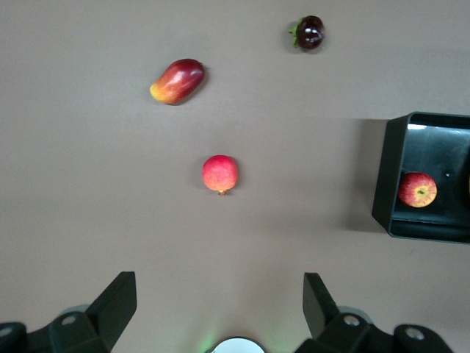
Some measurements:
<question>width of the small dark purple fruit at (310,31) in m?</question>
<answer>0.06</answer>
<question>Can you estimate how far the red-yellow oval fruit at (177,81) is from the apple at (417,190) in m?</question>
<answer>0.53</answer>
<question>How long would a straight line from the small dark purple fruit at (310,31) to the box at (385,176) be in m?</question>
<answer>0.33</answer>
